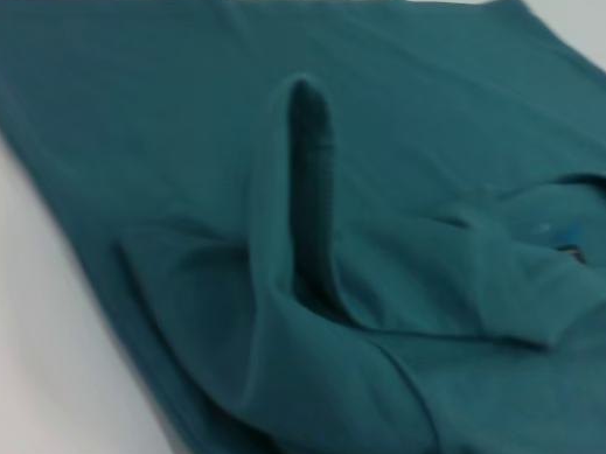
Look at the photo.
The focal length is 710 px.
- Depth estimate for the spot at (42, 250), please. Report lengths in metres.
- 0.280 m
- The spot at (130, 375) and the spot at (307, 35): which one is nearer to the camera?
- the spot at (130, 375)
- Determine the distance from the spot at (213, 139) to the spot at (307, 35). Report lengths in metres.
- 0.164 m
- At what distance from the camera does the spot at (65, 314) appear? Report lengths in metres.
- 0.261 m
- Between the spot at (213, 139) and the spot at (92, 399), which is further from where the shot was taken?
- the spot at (213, 139)
- What's the depth of the spot at (23, 26) in this frame? Report lengths in metres.
- 0.397 m
- Give me the direct distance from the spot at (42, 250) to the spot at (92, 399). Report lengths in metres.
- 0.071 m
- Compute the norm of the vector from the spot at (23, 26) to the spot at (130, 375). Report lengths in metres.
- 0.238 m
